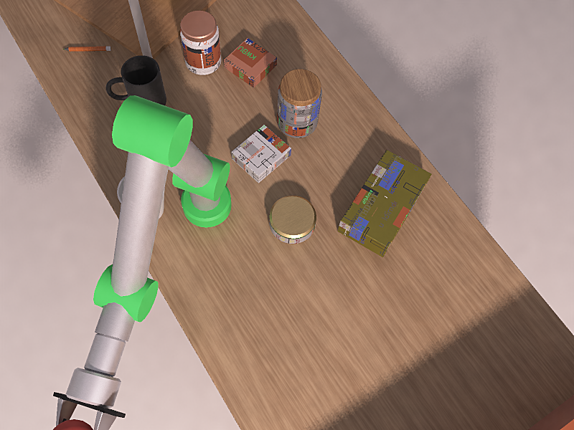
Not the pixel distance, the real one: how far is the spot at pixel 86,340 from the spot at pixel 370,201?
Answer:
It's about 1.04 m.
the depth at the jar at 200,42?
Answer:
The camera is 1.19 m from the jar at 200,42.
Check whether the distance from the camera to the box at 261,153 exceeds 2 m. True or false?
Answer:
false
